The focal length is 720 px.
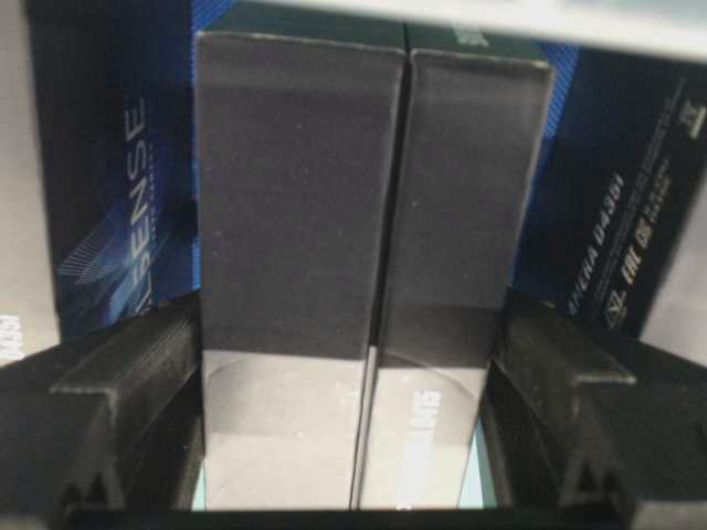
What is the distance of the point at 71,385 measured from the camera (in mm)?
93

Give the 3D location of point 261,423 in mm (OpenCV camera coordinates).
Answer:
(-16, 28, 133)

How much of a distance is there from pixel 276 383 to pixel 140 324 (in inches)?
1.01

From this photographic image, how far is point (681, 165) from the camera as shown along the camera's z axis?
4.44 inches

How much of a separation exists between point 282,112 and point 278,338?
0.132ft

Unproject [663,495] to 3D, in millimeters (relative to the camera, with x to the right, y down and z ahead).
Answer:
(34, 24, 77)

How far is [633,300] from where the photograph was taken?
0.123 m

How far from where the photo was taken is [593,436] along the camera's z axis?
0.277ft

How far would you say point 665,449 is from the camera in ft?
0.257

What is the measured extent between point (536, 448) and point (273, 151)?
6.6 cm

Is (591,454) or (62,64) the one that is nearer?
(591,454)

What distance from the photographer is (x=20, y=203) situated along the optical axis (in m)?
0.120

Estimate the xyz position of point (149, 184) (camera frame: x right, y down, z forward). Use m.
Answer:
(-0.048, -0.022, 0.174)

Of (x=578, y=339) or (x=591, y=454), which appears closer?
(x=591, y=454)

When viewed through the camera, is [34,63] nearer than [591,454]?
No

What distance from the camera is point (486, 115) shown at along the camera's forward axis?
0.329 feet

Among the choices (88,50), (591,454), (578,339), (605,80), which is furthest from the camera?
(605,80)

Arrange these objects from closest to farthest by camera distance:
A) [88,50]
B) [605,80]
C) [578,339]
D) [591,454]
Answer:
[591,454] < [578,339] < [88,50] < [605,80]

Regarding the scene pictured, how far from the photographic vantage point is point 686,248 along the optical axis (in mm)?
112

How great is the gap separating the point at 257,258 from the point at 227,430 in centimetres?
3.8

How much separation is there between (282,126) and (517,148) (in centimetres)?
3.4

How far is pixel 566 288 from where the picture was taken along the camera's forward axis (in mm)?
162
